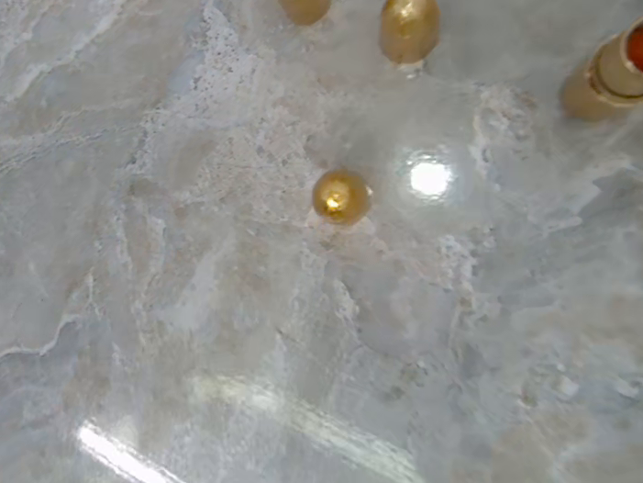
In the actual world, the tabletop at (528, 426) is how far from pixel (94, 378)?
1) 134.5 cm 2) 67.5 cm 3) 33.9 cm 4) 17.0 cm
4)
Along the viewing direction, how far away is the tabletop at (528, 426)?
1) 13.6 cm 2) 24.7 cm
2)
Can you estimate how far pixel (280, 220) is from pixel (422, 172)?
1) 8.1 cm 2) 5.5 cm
2)
